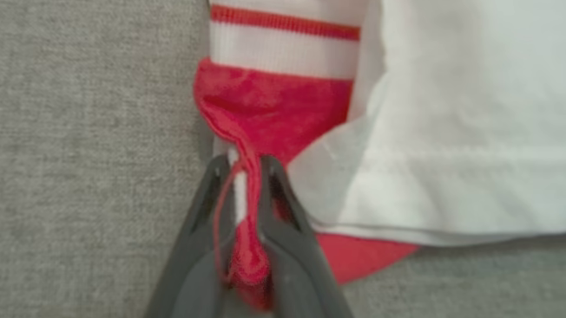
So how far away from us is the point at (122, 121) in this picture, in m?
0.104 m.
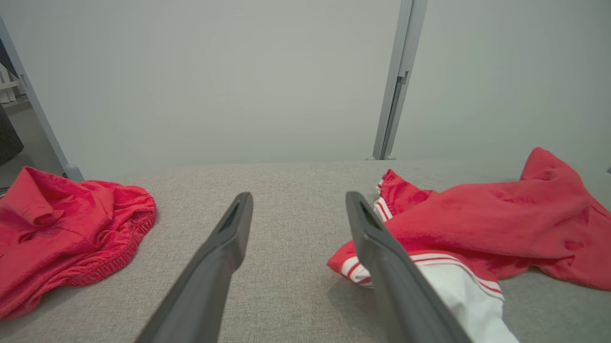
So how far away from us is the point at (93, 67) in this picture, in m?
0.578 m.
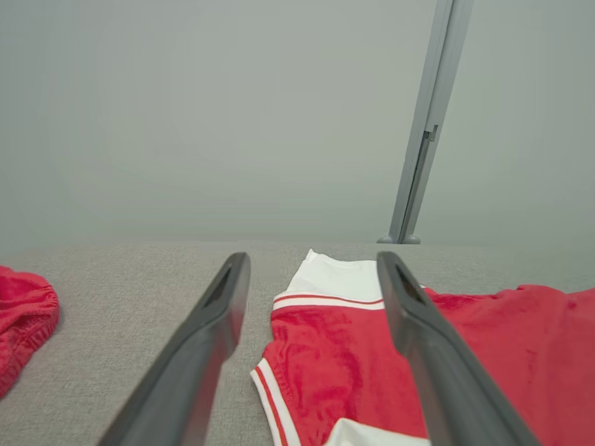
So how far away from us is the point at (535, 287) in this picture, in m?
0.297 m.
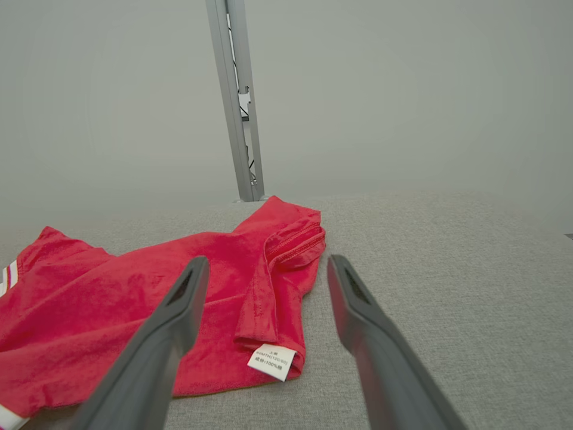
So how far away from us is the point at (270, 27) in this picture, in m?
0.614 m.
